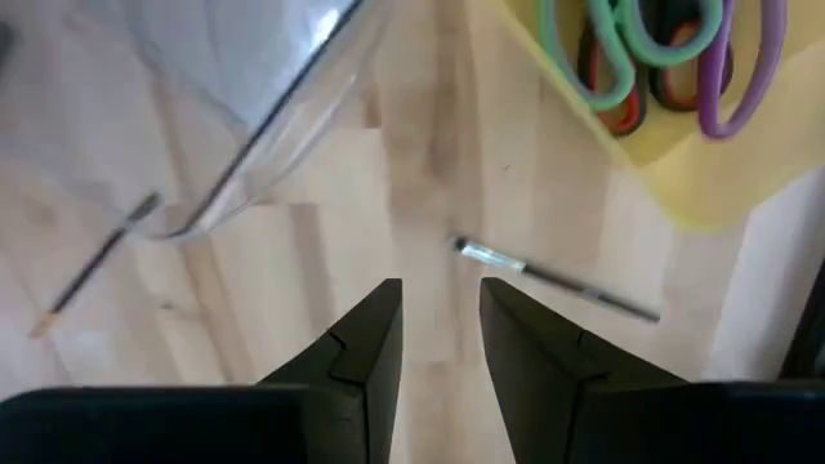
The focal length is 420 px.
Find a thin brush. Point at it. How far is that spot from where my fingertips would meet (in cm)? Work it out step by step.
Where the fingertips would meet: at (452, 302), depth ~ 10.9 cm
Thin brush: at (554, 280), depth ~ 27.7 cm
Forward = object depth - fingertip depth = 27.7 - 10.9 = 16.8 cm
Right of the fingertips ~ 8.4 cm
Down from the fingertips ~ 1.4 cm
Distance = sqrt(forward**2 + right**2 + down**2) = sqrt(16.8**2 + 8.4**2 + 1.4**2) = 18.8 cm
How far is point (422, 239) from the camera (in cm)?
27.0
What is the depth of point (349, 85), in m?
0.23
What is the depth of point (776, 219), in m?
0.26
